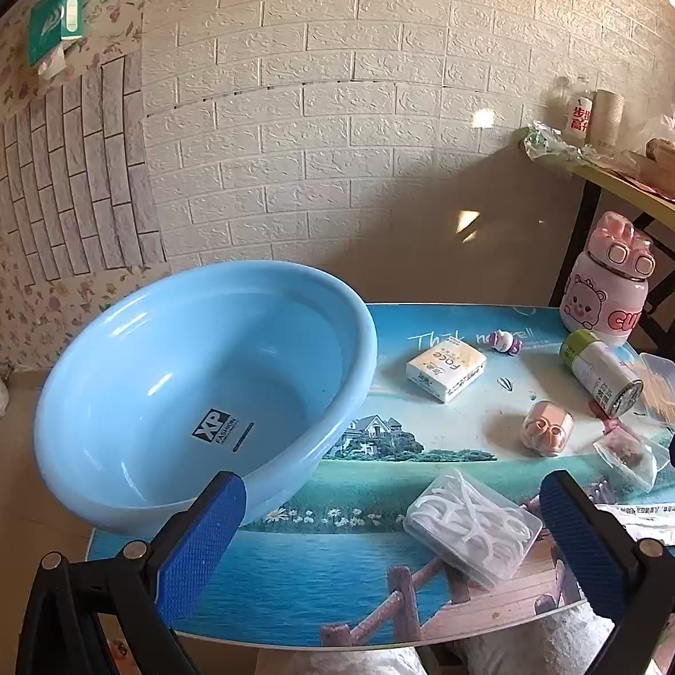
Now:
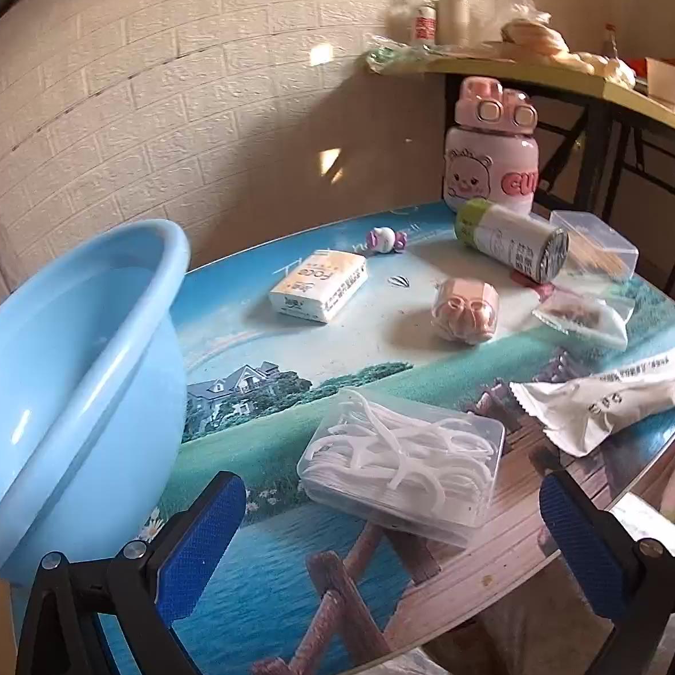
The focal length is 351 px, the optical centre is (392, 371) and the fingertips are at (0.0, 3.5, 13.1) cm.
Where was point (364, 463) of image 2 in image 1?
[451, 520]
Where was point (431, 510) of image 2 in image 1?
[482, 562]
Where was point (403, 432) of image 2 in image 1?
[480, 508]
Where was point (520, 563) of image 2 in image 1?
[519, 612]
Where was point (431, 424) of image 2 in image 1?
[498, 508]
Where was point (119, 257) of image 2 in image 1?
[297, 294]
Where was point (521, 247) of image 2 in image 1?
[604, 386]
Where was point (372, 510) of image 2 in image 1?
[444, 549]
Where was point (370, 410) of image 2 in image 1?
[463, 486]
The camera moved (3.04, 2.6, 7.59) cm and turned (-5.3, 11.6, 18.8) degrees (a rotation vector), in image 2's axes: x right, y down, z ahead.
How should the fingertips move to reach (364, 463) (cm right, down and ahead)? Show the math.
In image 1: (451, 520)
Lens distortion: too large to triangulate
Estimated depth ≈ 13.6 cm
Right of the camera = (x - centre x) · depth / focal length = (364 - 392) · 13.6 / 351 = -1.1 cm
Down from the camera = (y - centre y) · depth / focal length = (463 - 371) · 13.6 / 351 = 3.6 cm
From the fingertips = (right, down, depth) - fingertips = (-1.1, 3.6, 13.6) - (0.0, 3.5, 13.1) = (-1.1, 0.1, 0.5) cm
If I closed now, would that point be between the fingertips? yes
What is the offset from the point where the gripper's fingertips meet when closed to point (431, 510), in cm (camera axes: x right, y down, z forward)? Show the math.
In image 1: (482, 562)
Lens distortion: too large to triangulate
Estimated depth ≈ 12.1 cm
Right of the camera ≈ 1.4 cm
Down from the camera ≈ 5.1 cm
From the fingertips = (right, down, depth) - fingertips = (1.4, 5.1, 12.1) - (0.0, 3.5, 13.1) = (1.4, 1.6, -1.0) cm
If I closed now, would that point be between the fingertips? maybe
